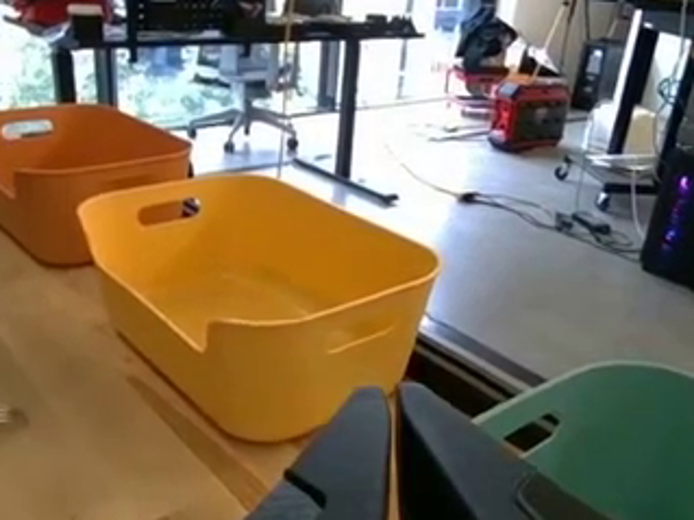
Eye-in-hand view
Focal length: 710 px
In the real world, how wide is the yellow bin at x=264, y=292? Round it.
approx. 21 cm
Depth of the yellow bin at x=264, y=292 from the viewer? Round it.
approx. 50 cm
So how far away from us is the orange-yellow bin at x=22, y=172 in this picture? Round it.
approx. 49 cm
